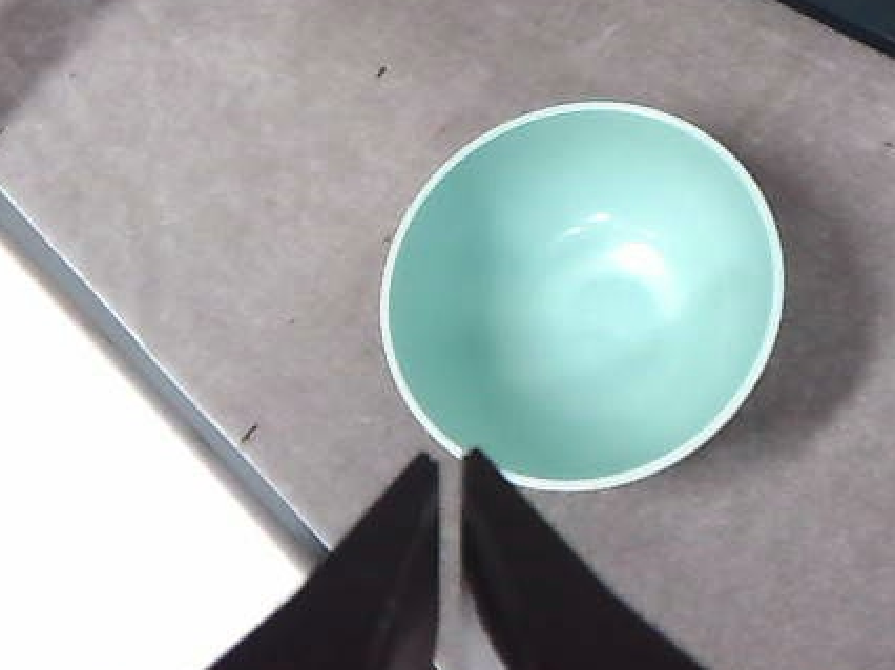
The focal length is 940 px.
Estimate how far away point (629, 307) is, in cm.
32.0
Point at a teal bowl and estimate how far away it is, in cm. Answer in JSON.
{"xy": [585, 274], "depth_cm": 32.7}
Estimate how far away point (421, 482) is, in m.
0.111
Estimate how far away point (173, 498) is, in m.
0.362
